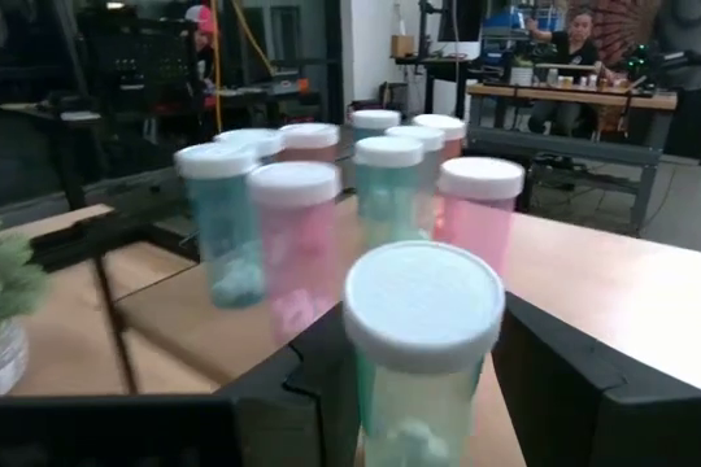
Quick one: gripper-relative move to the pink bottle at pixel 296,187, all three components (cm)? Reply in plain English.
4 centimetres to the left, 3 centimetres up and 2 centimetres forward to get there.
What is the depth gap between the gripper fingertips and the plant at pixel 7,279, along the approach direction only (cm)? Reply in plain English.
Something like 16 centimetres.
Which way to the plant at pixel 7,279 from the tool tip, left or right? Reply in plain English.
Should be left.
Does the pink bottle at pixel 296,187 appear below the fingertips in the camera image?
No.
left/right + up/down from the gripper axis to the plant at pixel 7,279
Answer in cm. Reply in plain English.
To line the gripper up with the plant at pixel 7,279 in its own frame, it should move 27 centimetres to the left and 7 centimetres down.
